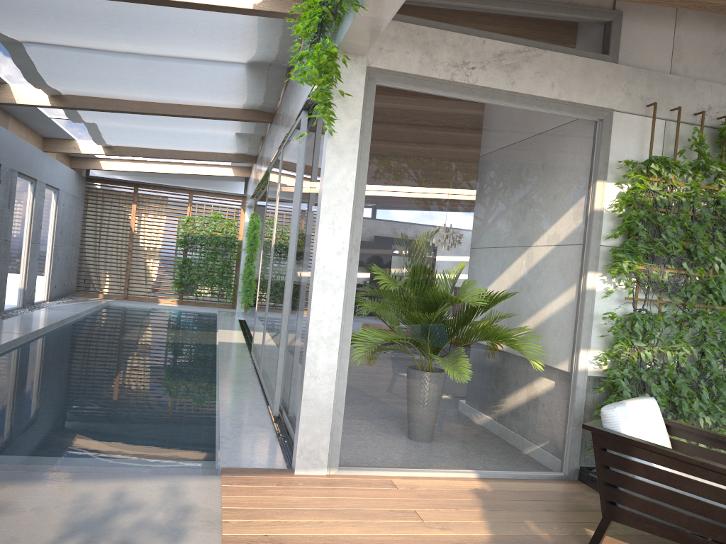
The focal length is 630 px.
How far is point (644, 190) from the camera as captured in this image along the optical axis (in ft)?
14.6

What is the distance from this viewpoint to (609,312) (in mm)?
4349

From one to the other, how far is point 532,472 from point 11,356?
6189 mm

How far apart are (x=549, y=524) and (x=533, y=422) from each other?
0.95 meters

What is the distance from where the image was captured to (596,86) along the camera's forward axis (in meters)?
4.42

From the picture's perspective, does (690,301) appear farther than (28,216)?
No

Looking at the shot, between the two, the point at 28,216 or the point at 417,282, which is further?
the point at 28,216

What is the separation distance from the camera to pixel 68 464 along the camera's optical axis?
404cm

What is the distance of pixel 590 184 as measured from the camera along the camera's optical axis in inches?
177

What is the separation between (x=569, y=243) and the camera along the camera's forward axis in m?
4.47

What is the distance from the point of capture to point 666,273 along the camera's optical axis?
4446mm

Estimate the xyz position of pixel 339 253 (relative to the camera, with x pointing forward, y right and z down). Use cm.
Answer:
(403, -15, -12)

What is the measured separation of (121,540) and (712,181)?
14.9 feet

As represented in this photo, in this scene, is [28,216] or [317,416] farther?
[28,216]

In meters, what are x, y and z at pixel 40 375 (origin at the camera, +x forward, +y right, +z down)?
(6.62, -3.40, 1.09)

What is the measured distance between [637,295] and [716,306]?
575 millimetres

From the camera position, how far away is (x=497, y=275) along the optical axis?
435cm

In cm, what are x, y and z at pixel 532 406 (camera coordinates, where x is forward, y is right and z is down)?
(443, 120, 95)

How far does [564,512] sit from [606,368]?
1.11 meters

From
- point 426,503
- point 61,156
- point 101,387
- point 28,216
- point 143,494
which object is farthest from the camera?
point 61,156

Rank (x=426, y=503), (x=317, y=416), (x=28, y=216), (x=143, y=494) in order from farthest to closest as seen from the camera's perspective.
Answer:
(x=28, y=216)
(x=317, y=416)
(x=426, y=503)
(x=143, y=494)

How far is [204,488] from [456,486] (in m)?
1.59

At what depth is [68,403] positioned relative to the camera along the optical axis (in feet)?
18.3
